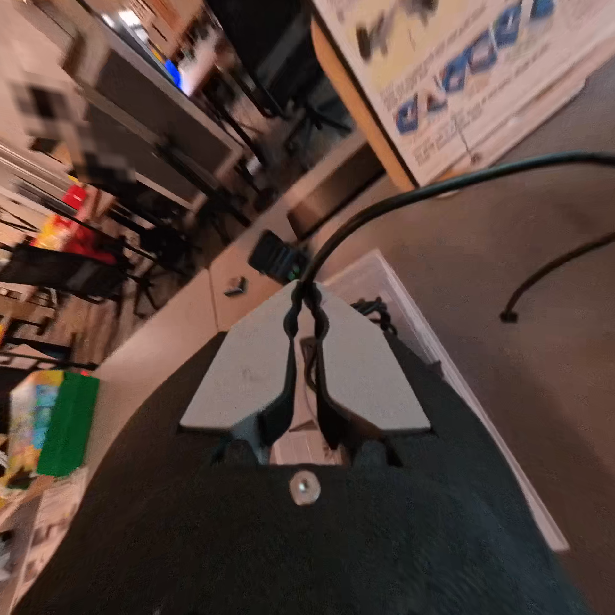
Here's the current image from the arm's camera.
**Question:** The surface at (323, 8) to the surface at (45, 398), how far?
A. 107 cm B. 160 cm
**Answer:** A

**Question:** At what distance from the camera does the surface at (407, 377) appear?
A. 8 cm B. 4 cm
**Answer:** A

**Question:** Please tell me whether the surface at (45, 398) or the surface at (572, 132) is farther from the camera.
A. the surface at (45, 398) B. the surface at (572, 132)
**Answer:** A

**Question:** Can you tell me whether the surface at (162, 67) or the surface at (499, 370) is closer to the camera?
A. the surface at (499, 370) B. the surface at (162, 67)
**Answer:** A

